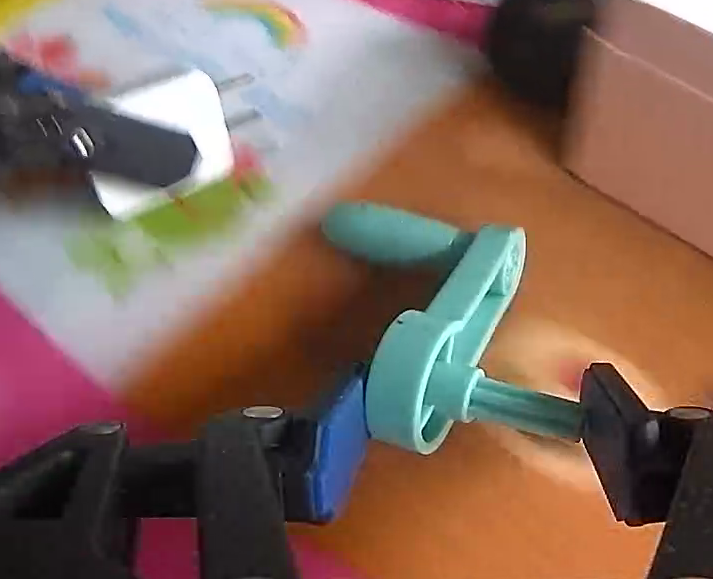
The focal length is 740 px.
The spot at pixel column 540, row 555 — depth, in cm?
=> 15.4 cm
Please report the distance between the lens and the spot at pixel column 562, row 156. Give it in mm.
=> 233 mm
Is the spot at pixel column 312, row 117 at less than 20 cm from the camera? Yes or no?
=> No
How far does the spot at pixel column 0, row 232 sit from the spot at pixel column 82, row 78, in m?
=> 0.085 m
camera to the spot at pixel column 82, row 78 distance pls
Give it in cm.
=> 27.7 cm
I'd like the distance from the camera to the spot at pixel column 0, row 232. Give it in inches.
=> 8.8 in
